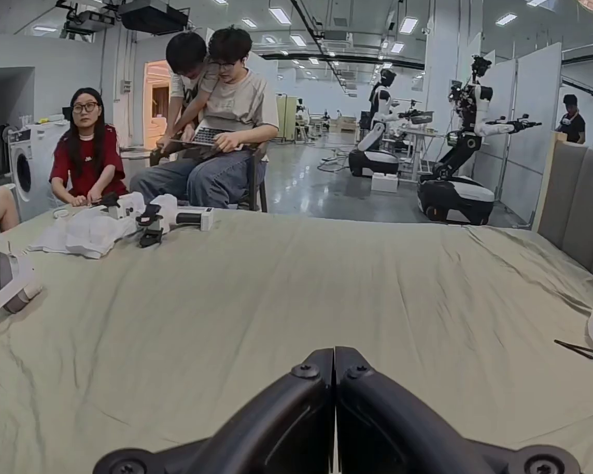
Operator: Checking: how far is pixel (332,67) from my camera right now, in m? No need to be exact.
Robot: 6.4
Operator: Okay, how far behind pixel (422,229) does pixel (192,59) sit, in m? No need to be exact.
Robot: 0.4
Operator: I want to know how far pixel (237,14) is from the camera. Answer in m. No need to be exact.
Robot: 6.1
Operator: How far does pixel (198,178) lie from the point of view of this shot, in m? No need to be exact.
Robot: 1.1
